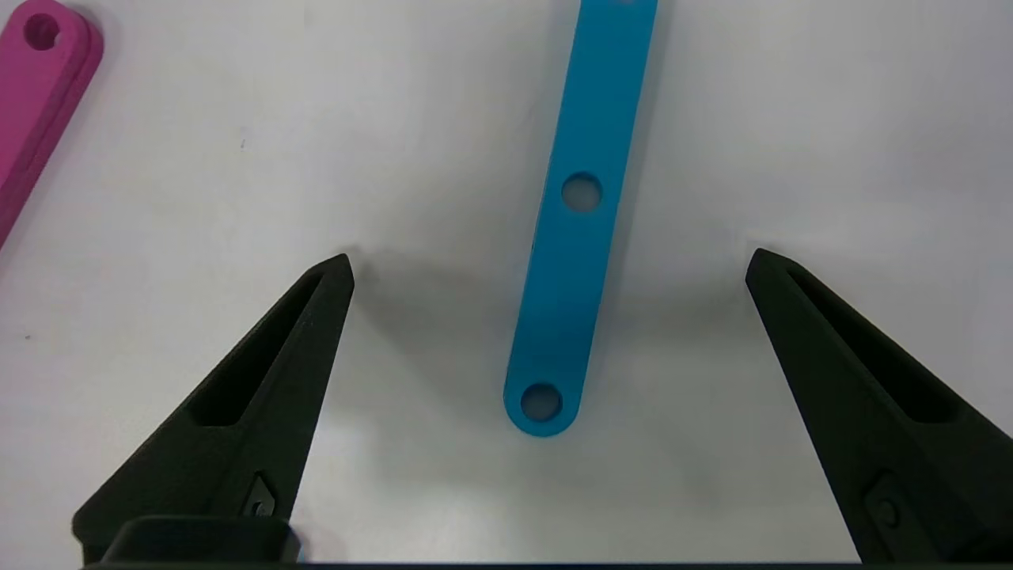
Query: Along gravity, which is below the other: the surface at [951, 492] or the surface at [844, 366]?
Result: the surface at [844, 366]
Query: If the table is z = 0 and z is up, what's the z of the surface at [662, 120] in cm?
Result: 0.0 cm
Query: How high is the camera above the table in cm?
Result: 13.2 cm
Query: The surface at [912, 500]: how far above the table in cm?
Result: 5.9 cm
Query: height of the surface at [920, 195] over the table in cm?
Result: 0.0 cm
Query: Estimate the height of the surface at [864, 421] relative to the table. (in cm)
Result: 4.9 cm
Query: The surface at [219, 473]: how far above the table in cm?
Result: 6.4 cm
